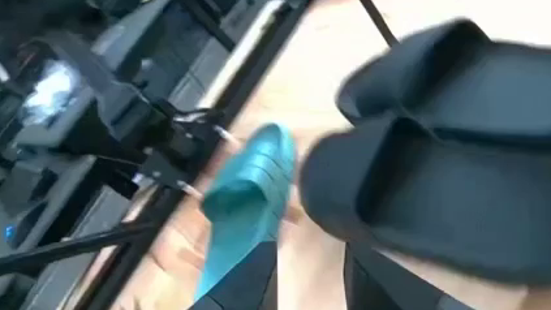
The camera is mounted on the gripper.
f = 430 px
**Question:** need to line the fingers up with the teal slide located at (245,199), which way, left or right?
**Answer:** Left

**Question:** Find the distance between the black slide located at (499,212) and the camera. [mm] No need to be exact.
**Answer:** 246 mm

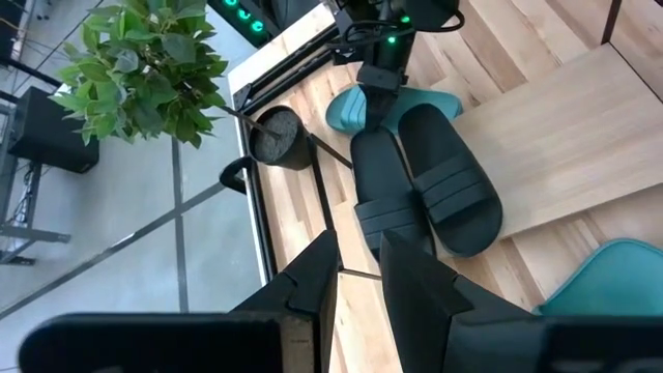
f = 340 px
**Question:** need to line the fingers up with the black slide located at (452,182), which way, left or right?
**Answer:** Right

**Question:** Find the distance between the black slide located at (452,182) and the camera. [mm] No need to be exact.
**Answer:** 447 mm

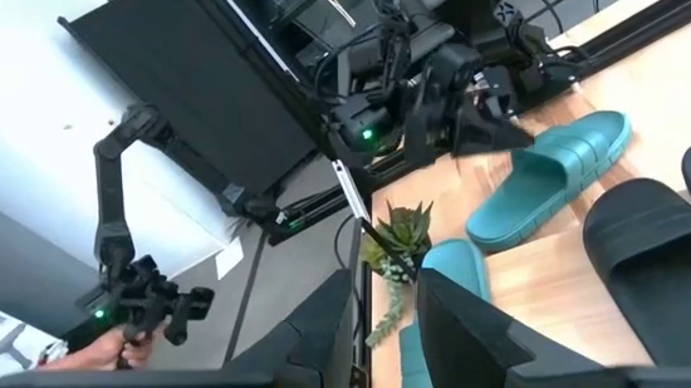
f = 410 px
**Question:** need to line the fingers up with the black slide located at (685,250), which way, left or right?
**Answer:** Right

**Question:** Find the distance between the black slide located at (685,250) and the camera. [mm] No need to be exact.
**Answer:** 342 mm

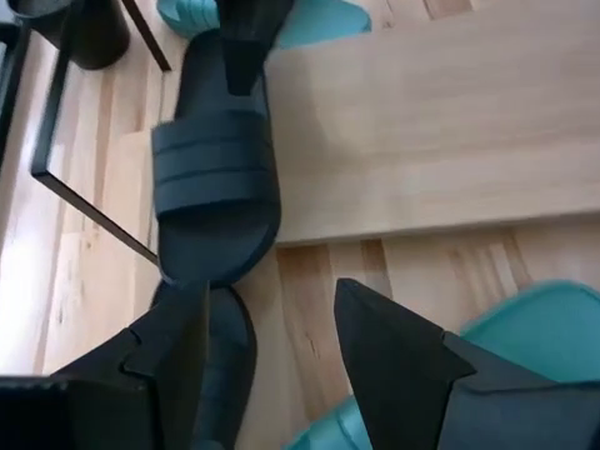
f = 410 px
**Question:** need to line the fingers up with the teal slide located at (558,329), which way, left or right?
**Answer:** Right

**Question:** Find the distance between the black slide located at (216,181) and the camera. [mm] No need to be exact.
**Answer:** 286 mm

